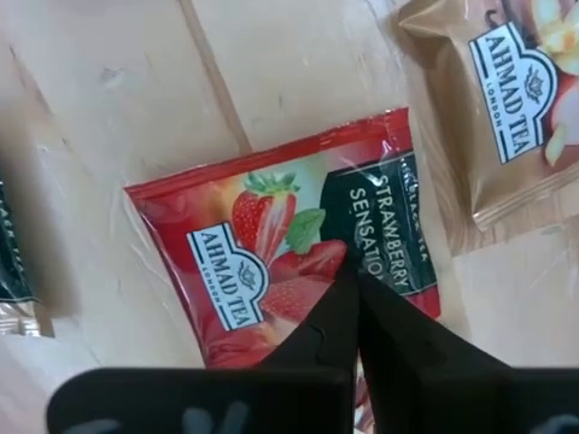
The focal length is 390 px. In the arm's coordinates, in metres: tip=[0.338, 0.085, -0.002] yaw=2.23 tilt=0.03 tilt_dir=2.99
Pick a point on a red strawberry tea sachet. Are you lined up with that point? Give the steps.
Red strawberry tea sachet: pixel (281, 246)
Where the gripper would land: (353, 272)
Gap right in the picture ≈ -0.020 m
Gap up in the picture ≈ 0.012 m
Picture right, in the arm's axes = (cos(yaw), sin(yaw)) = (cos(2.23), sin(2.23)) = (-0.612, 0.790)
Picture up, in the arm's axes = (-sin(yaw), cos(yaw)) = (-0.790, -0.612)
Move = gap right · picture right + gap up · picture up = -0.020 · (-0.612, 0.790) + 0.012 · (-0.790, -0.612) = (0.003, -0.023) m
Goal = tip + move = (0.338, 0.085) + (0.003, -0.023) = (0.341, 0.062) m
Length of the move = √(0.003² + (-0.023)²) = 0.023 m
Lined up (within 0.02 m)? 0.023 ≥ 0.02, so no
